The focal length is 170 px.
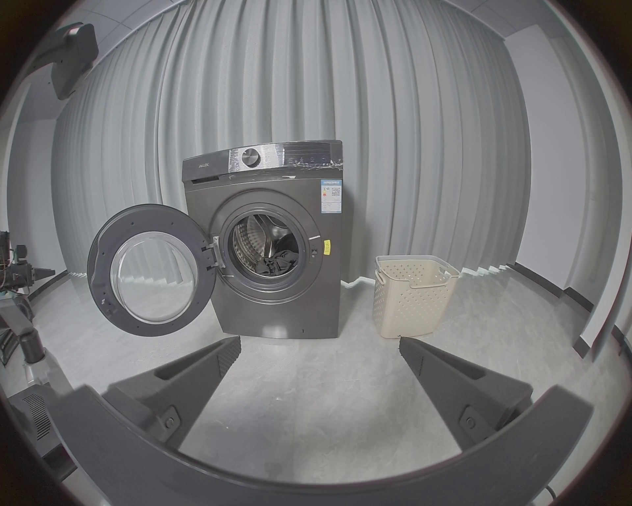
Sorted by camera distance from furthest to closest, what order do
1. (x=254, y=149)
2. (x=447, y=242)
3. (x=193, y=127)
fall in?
1. (x=447, y=242)
2. (x=193, y=127)
3. (x=254, y=149)

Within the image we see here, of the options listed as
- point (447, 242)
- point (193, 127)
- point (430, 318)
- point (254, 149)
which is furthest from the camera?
point (447, 242)

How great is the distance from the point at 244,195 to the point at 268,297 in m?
0.41

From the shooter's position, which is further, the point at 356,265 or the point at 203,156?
the point at 356,265

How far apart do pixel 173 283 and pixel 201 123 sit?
1301mm

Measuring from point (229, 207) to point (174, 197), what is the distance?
2.979 ft

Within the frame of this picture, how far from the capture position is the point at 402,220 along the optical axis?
112.0cm

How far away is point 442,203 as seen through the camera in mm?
1077

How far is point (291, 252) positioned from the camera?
2.674ft

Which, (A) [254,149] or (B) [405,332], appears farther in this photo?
(B) [405,332]

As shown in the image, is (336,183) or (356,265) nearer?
(336,183)

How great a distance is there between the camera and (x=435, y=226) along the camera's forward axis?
1136mm

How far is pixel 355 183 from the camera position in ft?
3.35

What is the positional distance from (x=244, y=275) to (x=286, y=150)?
50.5 cm

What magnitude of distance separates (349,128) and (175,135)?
46.36 inches

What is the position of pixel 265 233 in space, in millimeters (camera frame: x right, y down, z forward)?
(-268, -101, 882)

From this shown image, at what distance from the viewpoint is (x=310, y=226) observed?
582 mm

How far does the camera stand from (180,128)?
81.0 centimetres

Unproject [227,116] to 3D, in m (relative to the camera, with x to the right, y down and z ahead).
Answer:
(-0.552, -0.851, 0.810)

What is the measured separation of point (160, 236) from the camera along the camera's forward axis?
0.42m

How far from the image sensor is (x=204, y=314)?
930 millimetres

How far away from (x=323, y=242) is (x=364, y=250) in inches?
28.26

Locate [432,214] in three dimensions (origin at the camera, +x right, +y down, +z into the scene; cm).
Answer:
(85.5, -28.4, 109.6)
